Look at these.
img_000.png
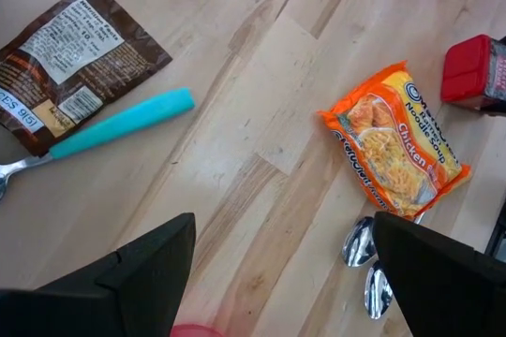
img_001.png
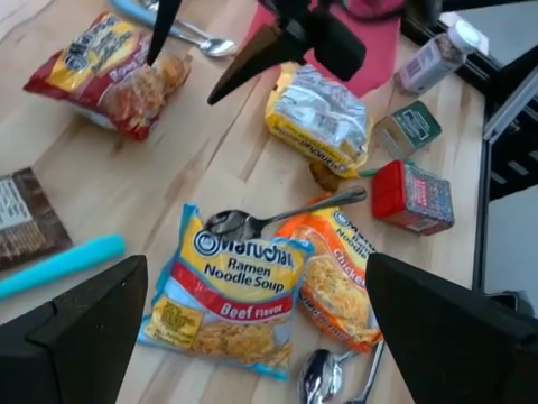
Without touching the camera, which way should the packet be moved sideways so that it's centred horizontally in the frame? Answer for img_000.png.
Right.

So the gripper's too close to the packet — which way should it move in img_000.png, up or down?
Down.

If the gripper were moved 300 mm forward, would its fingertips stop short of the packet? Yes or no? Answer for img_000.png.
No.

